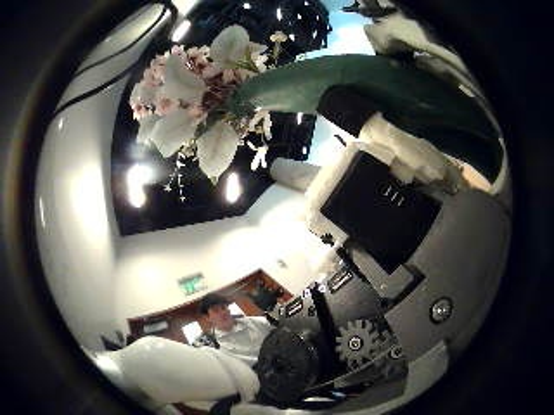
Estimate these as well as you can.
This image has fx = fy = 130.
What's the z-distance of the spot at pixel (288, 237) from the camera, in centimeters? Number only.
234.7
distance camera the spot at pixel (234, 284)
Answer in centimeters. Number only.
144.1
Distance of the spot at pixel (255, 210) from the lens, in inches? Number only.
118.6
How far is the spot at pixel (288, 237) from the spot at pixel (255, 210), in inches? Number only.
42.2
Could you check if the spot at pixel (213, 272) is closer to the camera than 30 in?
No.
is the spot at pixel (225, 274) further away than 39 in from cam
Yes.
